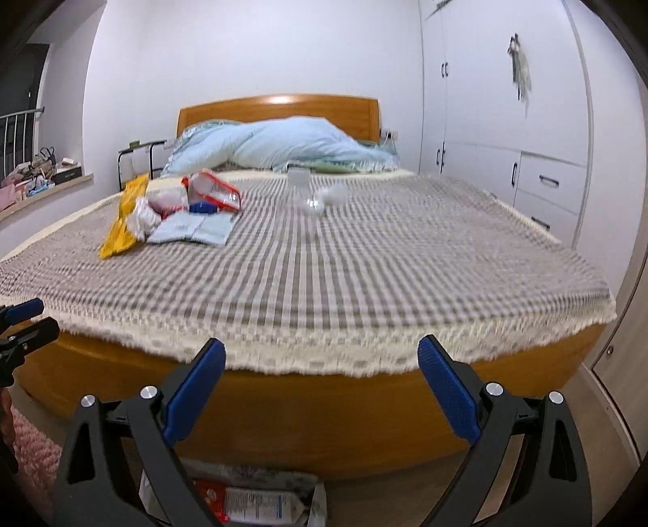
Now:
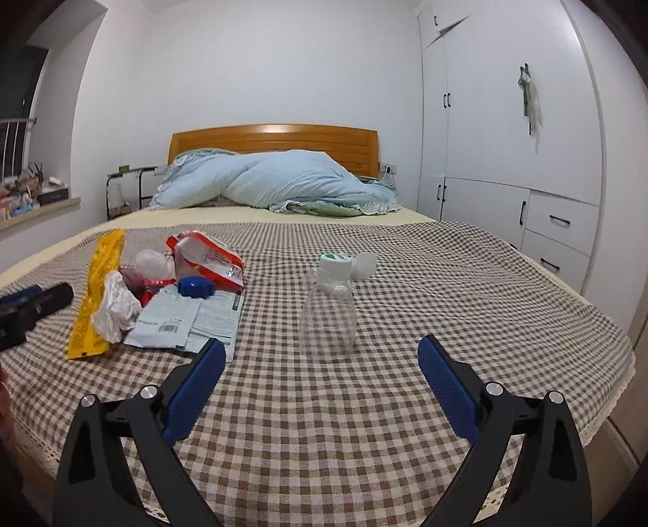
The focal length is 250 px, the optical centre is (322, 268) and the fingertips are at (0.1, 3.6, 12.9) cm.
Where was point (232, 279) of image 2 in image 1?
[231, 204]
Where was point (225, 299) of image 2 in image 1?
[224, 215]
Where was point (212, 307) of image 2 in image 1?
[213, 219]
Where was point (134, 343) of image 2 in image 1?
[154, 240]
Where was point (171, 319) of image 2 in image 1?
[183, 223]
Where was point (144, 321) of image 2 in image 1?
[163, 227]
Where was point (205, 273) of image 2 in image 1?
[211, 200]
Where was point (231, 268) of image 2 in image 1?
[231, 197]
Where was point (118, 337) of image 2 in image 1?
[143, 237]
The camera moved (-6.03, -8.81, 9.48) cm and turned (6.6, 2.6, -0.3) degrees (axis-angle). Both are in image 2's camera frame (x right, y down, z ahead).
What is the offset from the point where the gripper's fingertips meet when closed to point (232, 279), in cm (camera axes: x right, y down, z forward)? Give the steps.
Same point in image 1: (231, 204)
Lens distortion: too large to triangulate
Depth ≈ 34.5 cm
Right of the camera ≈ -13.0 cm
Down from the camera ≈ 1.6 cm
From the fingertips = (right, down, depth) − fingertips = (-13.0, 1.6, 34.5) − (0.1, 3.6, 12.9) = (-13.1, -2.0, 21.6) cm
Between the fingers? no
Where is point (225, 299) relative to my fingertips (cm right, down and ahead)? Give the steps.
Same point in image 1: (224, 215)
Lens distortion: too large to triangulate
Depth ≈ 31.9 cm
Right of the camera ≈ -13.1 cm
Down from the camera ≈ 4.1 cm
From the fingertips = (right, down, depth) − fingertips = (-13.1, 4.1, 31.9) − (0.1, 3.6, 12.9) = (-13.2, 0.5, 19.0) cm
Between the fingers? no
